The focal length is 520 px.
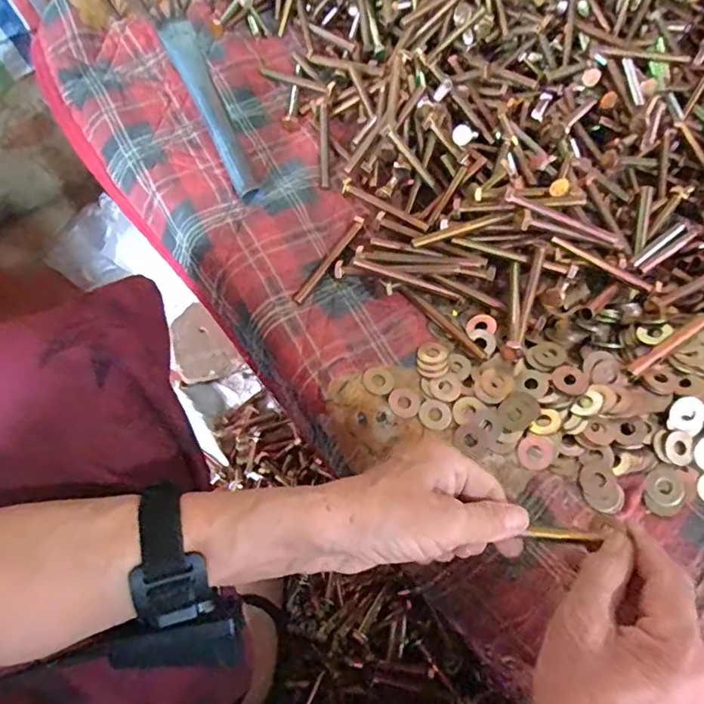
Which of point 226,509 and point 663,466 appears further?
point 663,466

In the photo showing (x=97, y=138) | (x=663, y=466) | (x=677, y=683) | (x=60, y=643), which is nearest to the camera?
(x=677, y=683)

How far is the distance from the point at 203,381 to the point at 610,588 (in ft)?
2.283

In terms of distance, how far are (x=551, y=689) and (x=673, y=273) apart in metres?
0.368

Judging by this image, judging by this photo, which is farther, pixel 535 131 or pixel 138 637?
pixel 535 131

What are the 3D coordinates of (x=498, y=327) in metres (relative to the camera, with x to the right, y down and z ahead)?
(0.121, -0.020, 0.425)

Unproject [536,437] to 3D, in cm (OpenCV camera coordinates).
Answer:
(13.7, 6.3, 38.1)

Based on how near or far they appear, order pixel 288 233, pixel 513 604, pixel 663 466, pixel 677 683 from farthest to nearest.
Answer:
pixel 288 233 > pixel 663 466 > pixel 513 604 > pixel 677 683

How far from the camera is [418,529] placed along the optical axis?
10.42 inches

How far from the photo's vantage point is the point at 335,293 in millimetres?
446

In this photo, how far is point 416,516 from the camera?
0.266 meters

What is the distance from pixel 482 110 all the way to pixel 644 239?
213 mm

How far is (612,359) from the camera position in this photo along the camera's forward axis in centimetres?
39.4

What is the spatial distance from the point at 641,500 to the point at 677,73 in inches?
17.98

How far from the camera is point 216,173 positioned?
0.495 metres

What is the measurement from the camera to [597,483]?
1.212 feet

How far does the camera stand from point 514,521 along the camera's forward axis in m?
0.299

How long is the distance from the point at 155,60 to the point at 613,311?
0.539 metres

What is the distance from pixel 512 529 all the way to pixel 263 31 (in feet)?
1.890

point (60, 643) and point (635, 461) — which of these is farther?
point (635, 461)

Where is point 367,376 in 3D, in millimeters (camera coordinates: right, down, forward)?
(12, 19, 408)

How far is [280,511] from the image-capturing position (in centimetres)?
26.6

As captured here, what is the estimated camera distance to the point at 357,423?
0.386 meters
